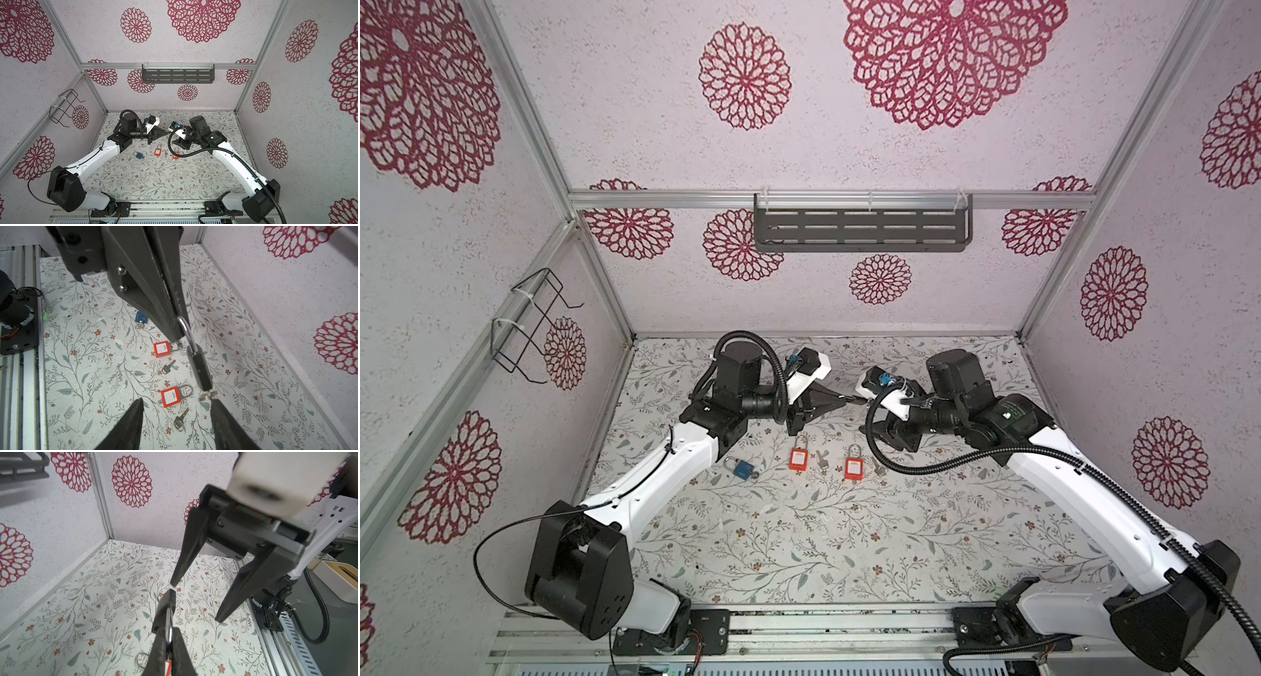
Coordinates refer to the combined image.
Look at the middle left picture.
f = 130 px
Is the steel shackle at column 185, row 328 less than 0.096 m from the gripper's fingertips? Yes.
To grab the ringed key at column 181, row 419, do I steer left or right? Right.
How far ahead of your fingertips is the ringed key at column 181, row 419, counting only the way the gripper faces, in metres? 0.137 m.
